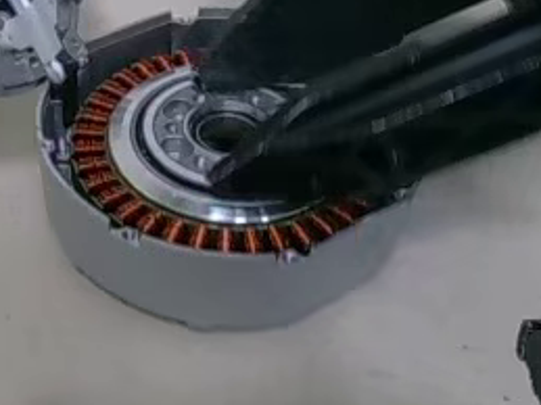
I'd like the distance from the camera to the motor housing at (205,205).
Options: 0.383 m | 0.169 m | 0.254 m | 0.112 m
0.169 m
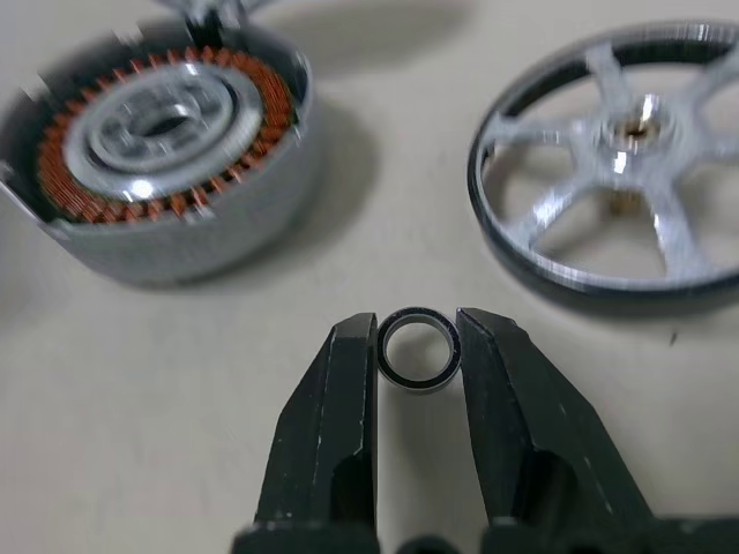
I'd like the distance from the camera to the surface at (505,27).
Options: 0.859 m | 0.395 m | 0.083 m | 0.181 m
0.181 m
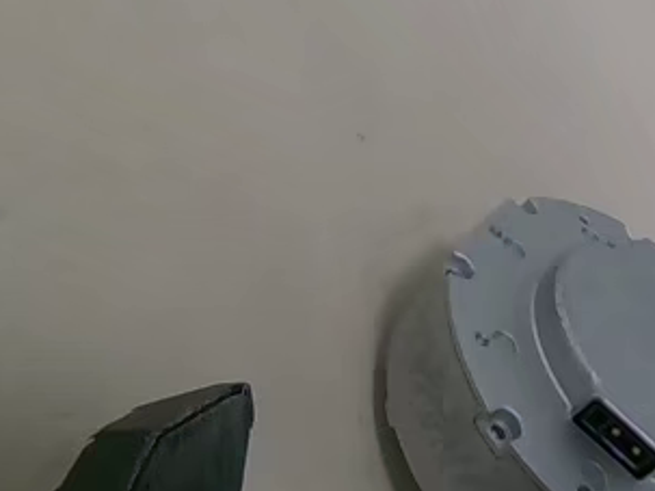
I'd like the distance from the camera to the surface at (9,226).
Options: 0.060 m | 0.125 m
0.125 m
